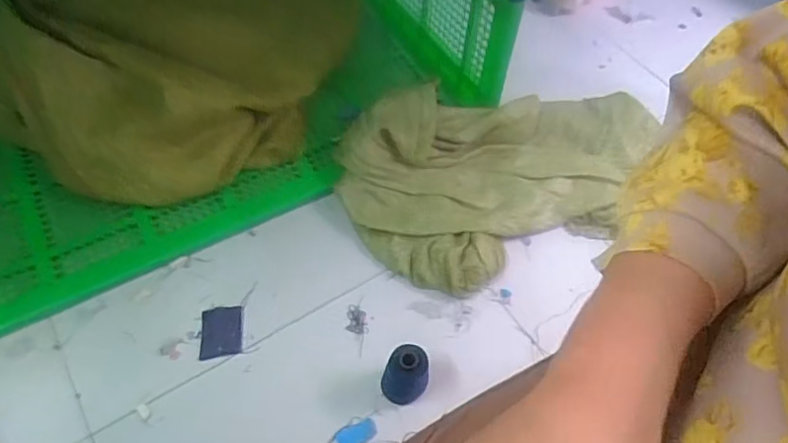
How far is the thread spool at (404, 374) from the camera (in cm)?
76.4
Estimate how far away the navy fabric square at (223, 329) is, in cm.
84.6
